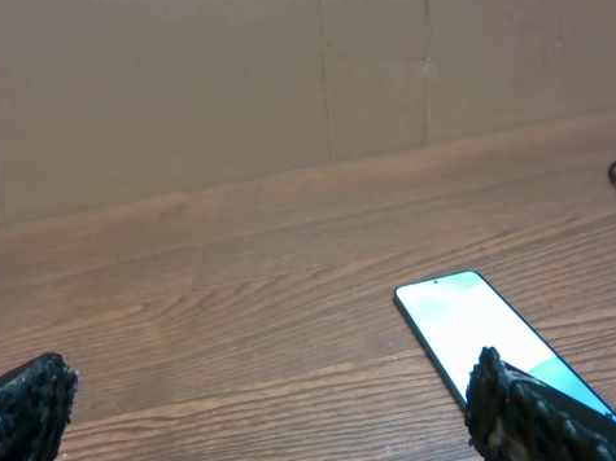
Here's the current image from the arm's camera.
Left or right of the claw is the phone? Right.
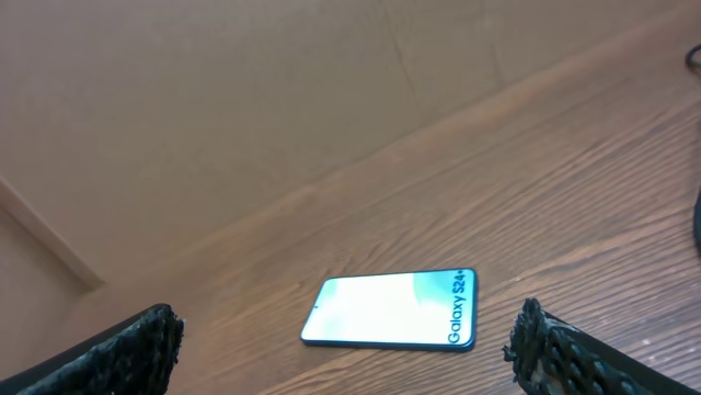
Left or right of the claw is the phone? Right.
